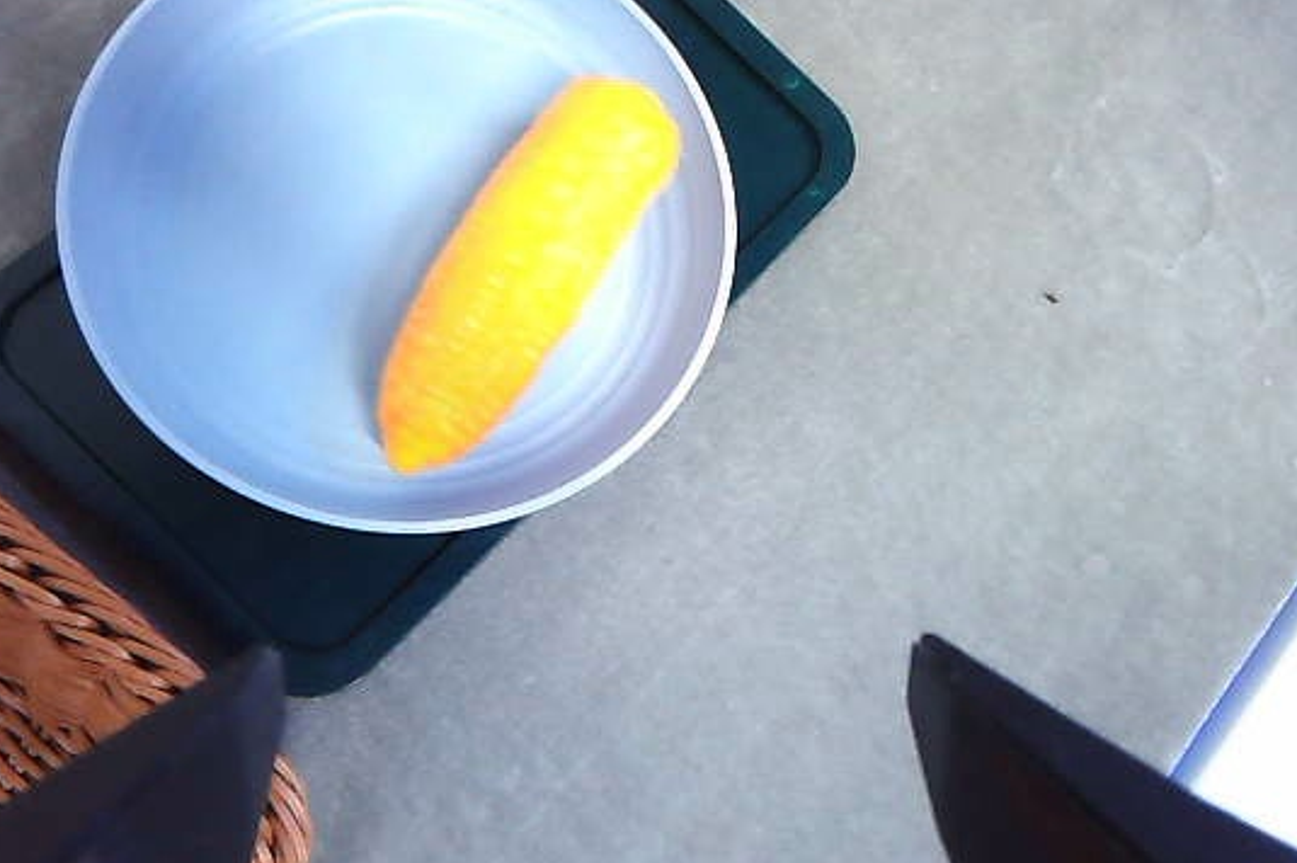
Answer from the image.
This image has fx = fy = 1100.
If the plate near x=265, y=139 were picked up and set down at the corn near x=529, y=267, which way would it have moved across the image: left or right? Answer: right
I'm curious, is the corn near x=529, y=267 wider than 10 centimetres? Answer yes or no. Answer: No.
